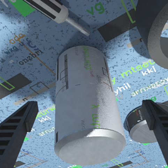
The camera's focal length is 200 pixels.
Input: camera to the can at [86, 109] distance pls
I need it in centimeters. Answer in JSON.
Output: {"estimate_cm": 17.8}
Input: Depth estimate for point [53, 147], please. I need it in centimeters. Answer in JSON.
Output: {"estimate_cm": 42.7}
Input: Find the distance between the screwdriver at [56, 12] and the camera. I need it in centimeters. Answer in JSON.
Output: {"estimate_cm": 19.7}
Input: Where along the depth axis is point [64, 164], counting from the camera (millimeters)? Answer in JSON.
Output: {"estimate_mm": 495}
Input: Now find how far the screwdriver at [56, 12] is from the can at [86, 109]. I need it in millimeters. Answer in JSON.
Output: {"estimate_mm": 96}
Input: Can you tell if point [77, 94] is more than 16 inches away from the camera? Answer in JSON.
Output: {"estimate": false}
